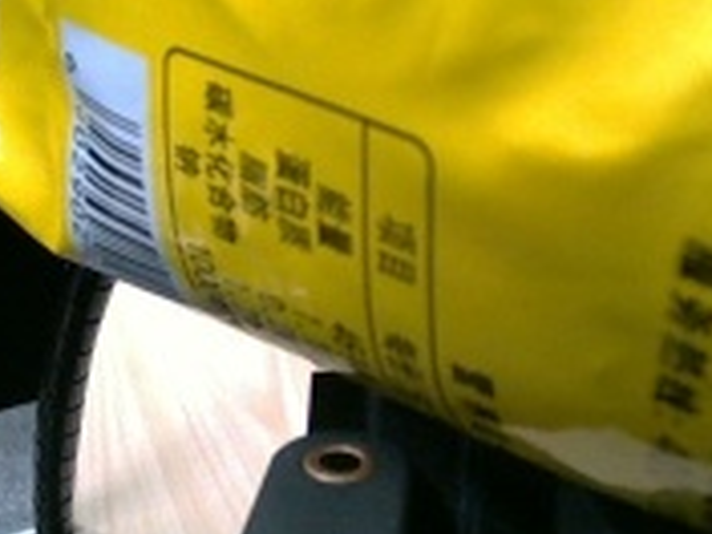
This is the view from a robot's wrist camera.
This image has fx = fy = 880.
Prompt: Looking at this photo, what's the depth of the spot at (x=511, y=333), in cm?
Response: approx. 6.1 cm

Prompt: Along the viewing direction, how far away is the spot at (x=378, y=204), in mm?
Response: approx. 61 mm

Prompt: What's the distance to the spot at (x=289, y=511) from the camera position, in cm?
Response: approx. 6.8 cm

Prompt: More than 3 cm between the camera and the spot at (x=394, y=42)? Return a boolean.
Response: true

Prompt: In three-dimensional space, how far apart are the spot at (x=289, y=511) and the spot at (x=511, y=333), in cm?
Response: approx. 2.3 cm

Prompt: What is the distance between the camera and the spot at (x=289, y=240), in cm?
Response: approx. 6.7 cm

